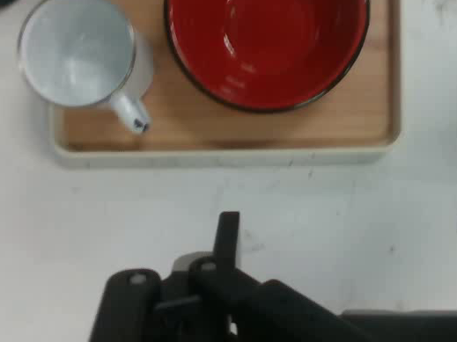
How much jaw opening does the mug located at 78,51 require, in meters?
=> About 0.104 meters
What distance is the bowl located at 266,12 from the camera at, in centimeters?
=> About 46.4 centimeters
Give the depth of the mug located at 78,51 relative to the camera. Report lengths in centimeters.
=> About 41.0 centimeters
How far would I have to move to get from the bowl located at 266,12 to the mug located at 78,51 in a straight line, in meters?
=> About 0.159 meters
